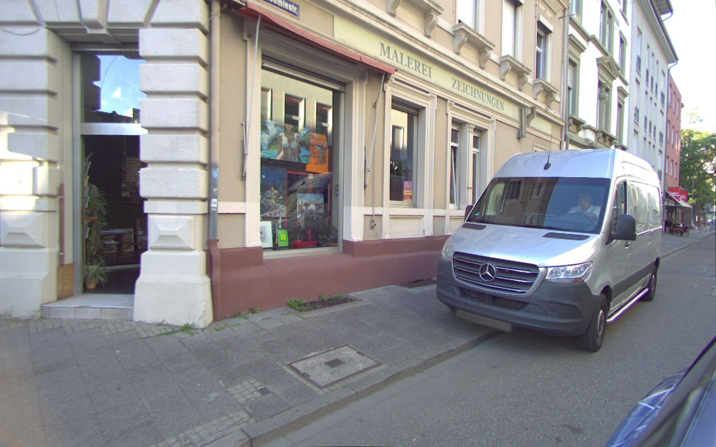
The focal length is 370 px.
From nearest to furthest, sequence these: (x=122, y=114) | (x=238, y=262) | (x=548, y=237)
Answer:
(x=548, y=237), (x=238, y=262), (x=122, y=114)

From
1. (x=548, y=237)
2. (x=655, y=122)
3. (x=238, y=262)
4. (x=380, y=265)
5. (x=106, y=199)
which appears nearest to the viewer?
(x=548, y=237)

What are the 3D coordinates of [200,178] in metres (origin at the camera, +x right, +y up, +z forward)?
(-1.88, 0.48, 4.55)

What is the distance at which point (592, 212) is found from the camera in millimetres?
5072

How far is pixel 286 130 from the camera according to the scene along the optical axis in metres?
6.29

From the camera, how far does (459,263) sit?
4756 millimetres

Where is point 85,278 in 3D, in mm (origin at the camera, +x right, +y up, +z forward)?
(-3817, -819, 5276)

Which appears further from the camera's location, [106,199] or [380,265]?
[380,265]

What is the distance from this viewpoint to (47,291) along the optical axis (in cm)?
457

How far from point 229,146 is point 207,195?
0.70m

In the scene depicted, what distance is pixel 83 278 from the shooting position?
5.16 meters

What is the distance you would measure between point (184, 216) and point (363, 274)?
10.3 ft

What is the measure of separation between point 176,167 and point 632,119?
24.9 m

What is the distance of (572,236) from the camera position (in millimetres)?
4415

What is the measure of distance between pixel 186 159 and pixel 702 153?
62533 mm

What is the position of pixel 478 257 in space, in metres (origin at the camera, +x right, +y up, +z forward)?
(1.55, -0.45, 4.57)

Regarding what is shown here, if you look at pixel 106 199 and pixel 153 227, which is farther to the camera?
pixel 106 199

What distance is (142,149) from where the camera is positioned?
4.47 metres

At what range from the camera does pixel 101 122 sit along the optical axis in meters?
5.08

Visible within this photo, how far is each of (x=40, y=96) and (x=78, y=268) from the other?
2.15 meters

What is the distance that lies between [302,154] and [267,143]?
0.71 meters

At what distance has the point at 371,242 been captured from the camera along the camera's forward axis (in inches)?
269

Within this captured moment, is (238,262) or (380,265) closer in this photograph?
(238,262)
